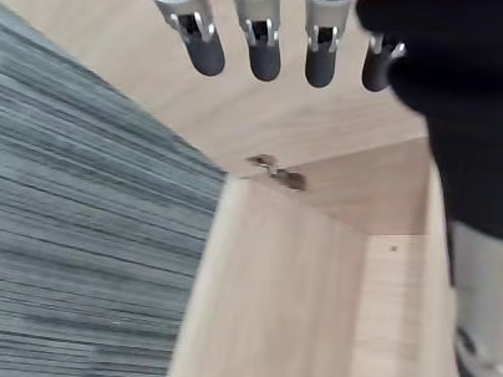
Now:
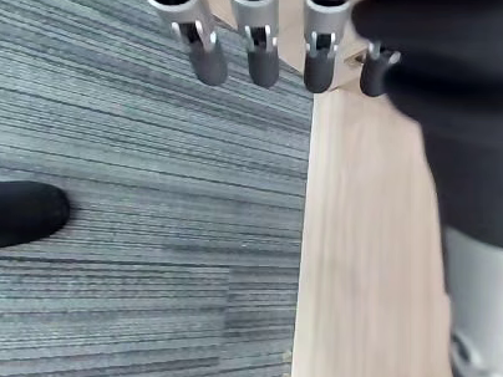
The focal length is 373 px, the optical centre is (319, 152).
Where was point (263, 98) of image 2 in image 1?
[170, 176]
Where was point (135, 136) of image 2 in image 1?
[22, 201]
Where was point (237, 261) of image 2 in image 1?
[104, 339]
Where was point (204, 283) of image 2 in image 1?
[63, 359]
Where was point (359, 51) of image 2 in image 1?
[260, 154]
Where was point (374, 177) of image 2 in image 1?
[267, 263]
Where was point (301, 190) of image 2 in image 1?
[192, 270]
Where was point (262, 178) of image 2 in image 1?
[152, 253]
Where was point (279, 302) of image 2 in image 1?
out of view
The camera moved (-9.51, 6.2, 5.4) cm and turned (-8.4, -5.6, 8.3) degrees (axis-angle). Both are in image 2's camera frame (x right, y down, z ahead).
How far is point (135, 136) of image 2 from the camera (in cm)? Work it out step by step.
In image 1: (22, 201)
Lens distortion: small
Corrected for the turn = (22, 201) rotated by (8.4, 5.6, -8.3) degrees = (87, 181)
Disparity in x = 87 - 135 = -48 px
Pixels from centre = 87 - 319 = -232 px
Depth = (focal length × move right - pixels from centre × move ahead) / disparity = (373 × (-9.51) - (-232) × 5.4) / (-48) = (-3547.23 - (-1252.8)) / (-48) = -2294.43 / (-48) = 47.8 cm
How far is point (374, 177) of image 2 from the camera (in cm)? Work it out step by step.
In image 1: (267, 263)
Lens distortion: small
Corrected for the turn = (267, 263) rotated by (8.4, 5.6, -8.3) degrees = (317, 209)
Disparity in x = 317 - 374 = -57 px
Pixels from centre = 317 - 319 = -2 px
Depth = (focal length × move right - pixels from centre × move ahead) / disparity = (373 × (-9.51) - (-2) × 5.4) / (-57) = (-3547.23 - (-10.8)) / (-57) = -3536.43 / (-57) = 62.0 cm
